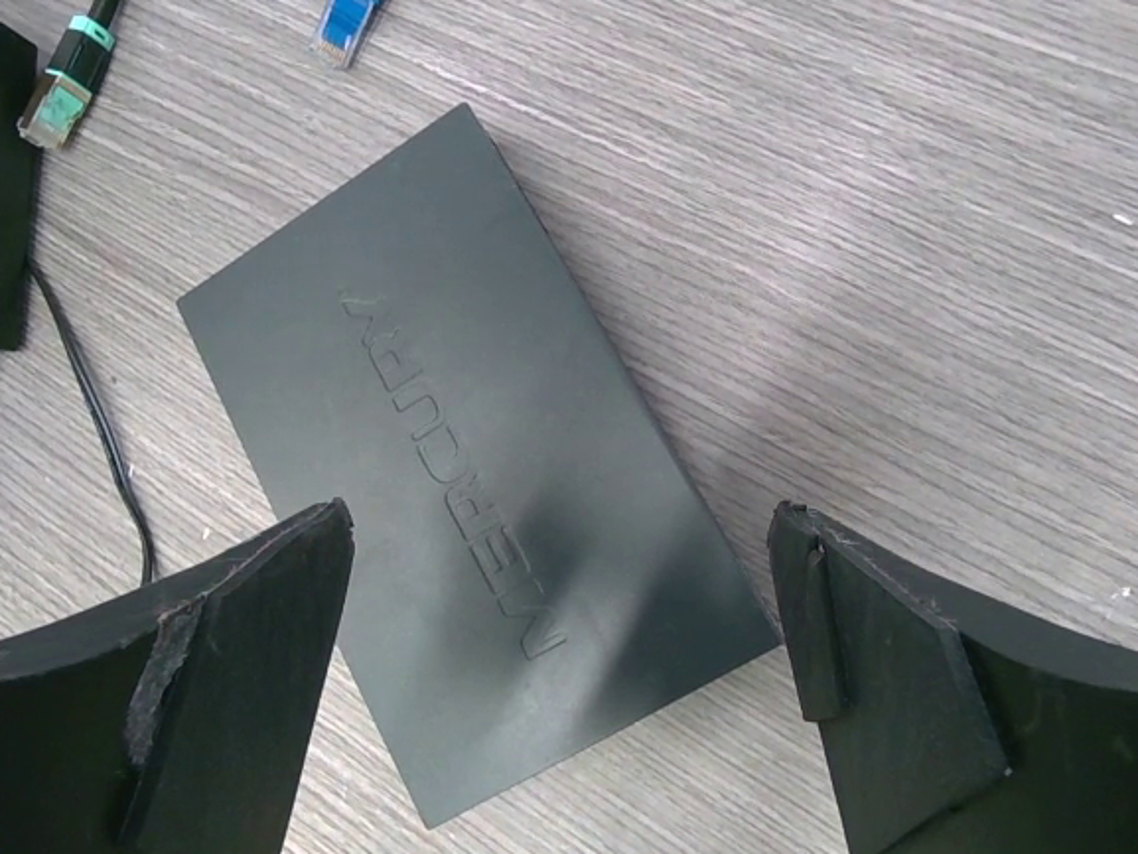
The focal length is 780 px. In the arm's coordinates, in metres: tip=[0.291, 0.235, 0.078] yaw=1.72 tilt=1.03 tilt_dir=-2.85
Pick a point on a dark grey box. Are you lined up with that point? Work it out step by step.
Dark grey box: pixel (407, 354)
Going straight down, the gripper lands at: (598, 533)
Offset right in the picture: about -0.050 m
Offset up in the picture: about 0.046 m
Picture right, in the arm's axes = (cos(yaw), sin(yaw)) = (cos(1.72), sin(1.72)) = (-0.149, 0.989)
Picture up, in the arm's axes = (-sin(yaw), cos(yaw)) = (-0.989, -0.149)
Move = offset right * picture right + offset up * picture up = -0.050 * (-0.149, 0.989) + 0.046 * (-0.989, -0.149) = (-0.038, -0.056) m
Target = tip + move = (0.291, 0.235) + (-0.038, -0.056) = (0.253, 0.179) m
Length of the move = sqrt((-0.038)^2 + (-0.056)^2) = 0.068 m
Lined up (within 0.02 m)? 0.068 >= 0.02, so no
